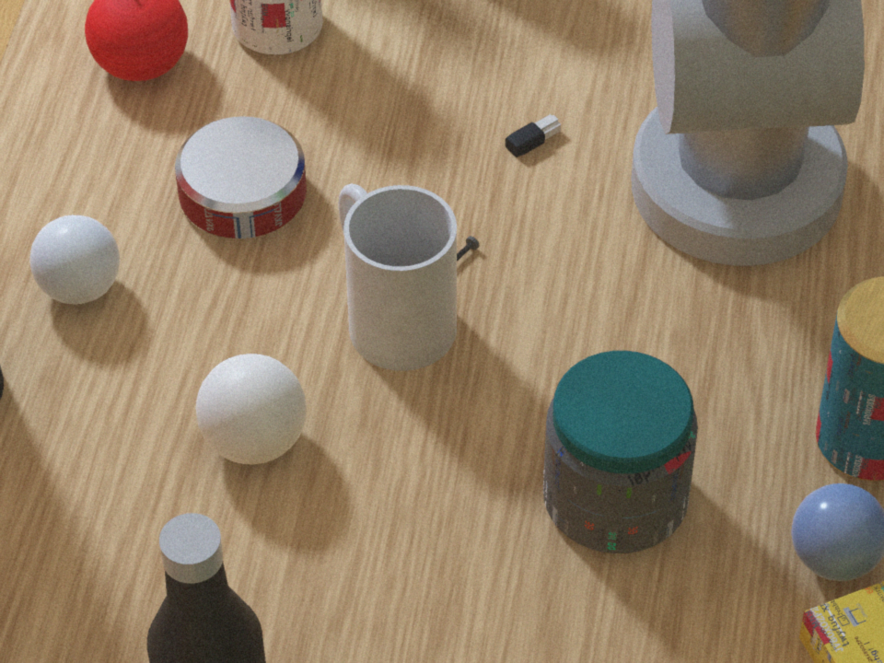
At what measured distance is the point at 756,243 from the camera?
1629 mm

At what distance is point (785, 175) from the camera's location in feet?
5.365

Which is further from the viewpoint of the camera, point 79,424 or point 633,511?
point 79,424

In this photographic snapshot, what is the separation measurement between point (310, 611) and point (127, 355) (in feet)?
0.742

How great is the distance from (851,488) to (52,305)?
1.716ft

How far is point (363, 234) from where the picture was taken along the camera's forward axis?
5.183ft

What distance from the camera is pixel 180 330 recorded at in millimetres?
1620

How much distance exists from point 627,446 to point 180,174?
1.269 feet

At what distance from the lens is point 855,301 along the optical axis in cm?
147.5

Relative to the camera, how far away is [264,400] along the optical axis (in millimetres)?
1508

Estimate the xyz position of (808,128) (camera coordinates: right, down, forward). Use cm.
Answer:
(23.6, -13.1, 163.8)

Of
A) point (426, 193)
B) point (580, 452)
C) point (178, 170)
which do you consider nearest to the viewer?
point (580, 452)

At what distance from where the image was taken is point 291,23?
174.5cm

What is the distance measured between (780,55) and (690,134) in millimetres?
109

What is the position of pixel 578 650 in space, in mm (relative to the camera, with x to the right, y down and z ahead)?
(79, 184, 1471)

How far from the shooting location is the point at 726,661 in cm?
146.6

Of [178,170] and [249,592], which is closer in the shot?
[249,592]
